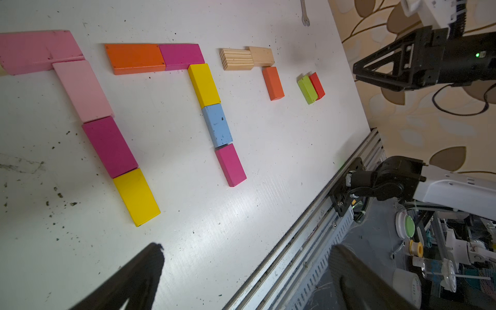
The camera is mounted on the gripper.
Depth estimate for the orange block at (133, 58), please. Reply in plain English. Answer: The distance between the camera and the orange block at (133, 58) comes out to 21.5 cm.
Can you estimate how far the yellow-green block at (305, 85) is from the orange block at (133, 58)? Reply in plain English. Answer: Measured in 3D, the distance from the orange block at (133, 58) to the yellow-green block at (305, 85) is 34.4 cm.
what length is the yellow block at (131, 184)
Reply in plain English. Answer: Tip to tip, the yellow block at (131, 184) measures about 5.7 cm.
